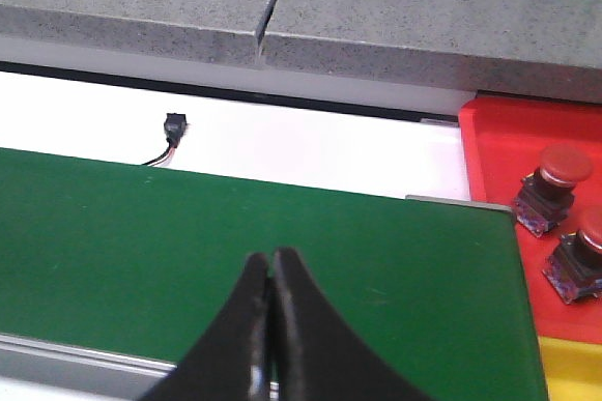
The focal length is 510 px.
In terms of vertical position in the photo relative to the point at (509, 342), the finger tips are further up.
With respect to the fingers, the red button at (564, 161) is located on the right.
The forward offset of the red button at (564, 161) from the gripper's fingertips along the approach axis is 27 centimeters.
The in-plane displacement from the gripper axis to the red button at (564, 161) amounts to 22 centimeters to the right and 7 centimeters down.
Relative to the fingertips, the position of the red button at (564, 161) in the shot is higher.
